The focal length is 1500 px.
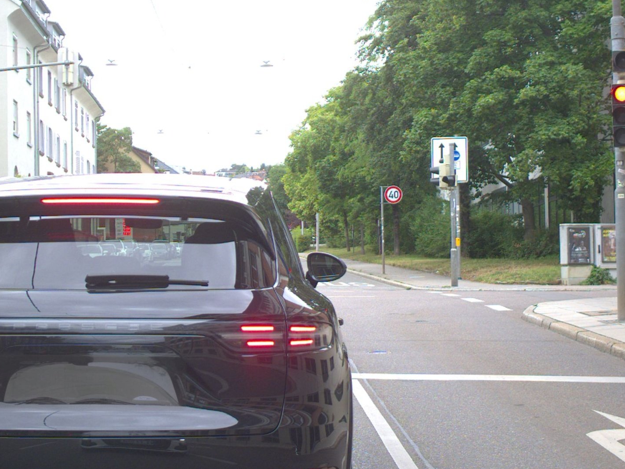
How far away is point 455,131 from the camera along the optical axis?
43447 mm

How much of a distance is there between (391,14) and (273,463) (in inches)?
1937

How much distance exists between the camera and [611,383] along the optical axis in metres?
14.0

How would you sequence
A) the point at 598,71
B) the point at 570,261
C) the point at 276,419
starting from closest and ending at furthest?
the point at 276,419 → the point at 598,71 → the point at 570,261

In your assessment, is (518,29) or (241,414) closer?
(241,414)

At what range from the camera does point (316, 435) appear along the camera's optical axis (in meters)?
5.32

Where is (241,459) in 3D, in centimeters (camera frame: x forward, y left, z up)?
(541, 25, -80)

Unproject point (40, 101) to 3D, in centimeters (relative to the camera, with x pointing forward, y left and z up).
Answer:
(7397, 1342, 653)

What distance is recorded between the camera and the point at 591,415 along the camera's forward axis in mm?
11693

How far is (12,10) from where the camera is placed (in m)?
68.2

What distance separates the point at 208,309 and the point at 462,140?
3679cm

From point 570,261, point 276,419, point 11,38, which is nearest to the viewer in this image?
point 276,419

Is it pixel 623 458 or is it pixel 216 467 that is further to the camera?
pixel 623 458

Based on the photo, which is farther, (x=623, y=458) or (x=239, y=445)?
(x=623, y=458)

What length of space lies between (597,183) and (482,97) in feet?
13.7

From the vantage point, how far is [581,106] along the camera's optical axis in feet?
143

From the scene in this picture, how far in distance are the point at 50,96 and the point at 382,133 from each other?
88.3 ft

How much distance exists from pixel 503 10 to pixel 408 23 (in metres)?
9.14

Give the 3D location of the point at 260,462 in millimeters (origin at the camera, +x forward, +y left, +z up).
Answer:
(5332, 183, -802)

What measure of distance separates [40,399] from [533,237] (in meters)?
49.9

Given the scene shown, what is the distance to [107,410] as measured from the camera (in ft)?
17.7

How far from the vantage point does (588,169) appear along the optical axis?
135 ft

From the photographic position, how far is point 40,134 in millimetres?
73494
